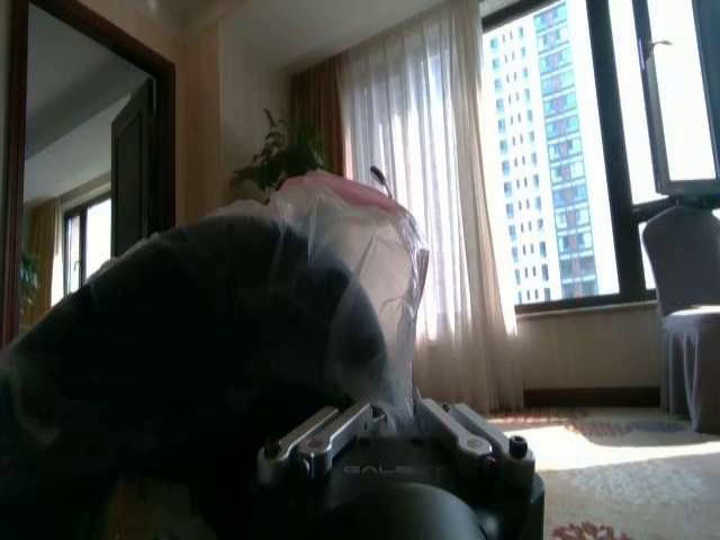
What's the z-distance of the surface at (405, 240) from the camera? 23.5 centimeters
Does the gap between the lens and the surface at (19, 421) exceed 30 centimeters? nope
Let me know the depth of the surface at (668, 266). 213.6 centimeters
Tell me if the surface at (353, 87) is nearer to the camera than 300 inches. yep
